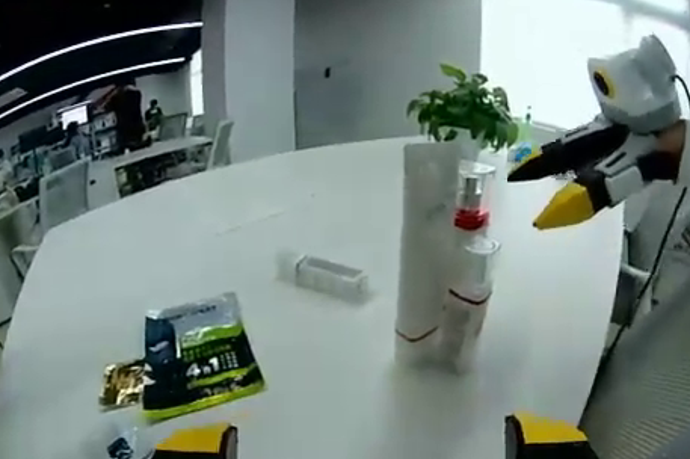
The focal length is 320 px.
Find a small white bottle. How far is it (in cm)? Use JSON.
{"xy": [471, 289], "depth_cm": 22.2}
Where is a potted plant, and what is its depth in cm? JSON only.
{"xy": [471, 109], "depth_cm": 91.1}
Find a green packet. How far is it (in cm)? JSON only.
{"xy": [200, 358], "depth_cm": 27.2}
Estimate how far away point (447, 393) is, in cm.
25.3
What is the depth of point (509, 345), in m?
0.300
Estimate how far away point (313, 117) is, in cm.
345.8
